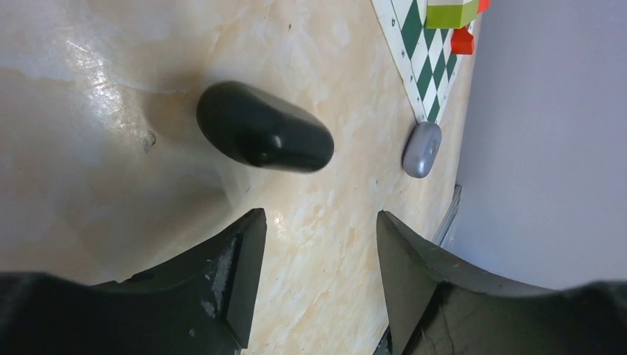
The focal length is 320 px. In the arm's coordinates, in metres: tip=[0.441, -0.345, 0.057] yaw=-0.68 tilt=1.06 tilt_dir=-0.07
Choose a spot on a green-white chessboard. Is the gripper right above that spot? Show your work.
Green-white chessboard: pixel (427, 64)
Going straight down, the gripper lands at: (260, 200)
Gap right in the image ≈ 0.247 m
Gap up in the image ≈ 0.066 m
Image right, in the arm's axes = (cos(yaw), sin(yaw)) = (cos(-0.68), sin(-0.68)) = (0.778, -0.629)
Image up, in the arm's axes = (-sin(yaw), cos(yaw)) = (0.629, 0.778)
Move = gap right × image right + gap up × image up = 0.247 × (0.778, -0.629) + 0.066 × (0.629, 0.778) = (0.234, -0.104) m
Goal = tip + move = (0.441, -0.345) + (0.234, -0.104) = (0.675, -0.449) m
Length of the move = √(0.234² + (-0.104)²) = 0.256 m
Lined up (within 0.02 m)? 0.256 ≥ 0.02, so no
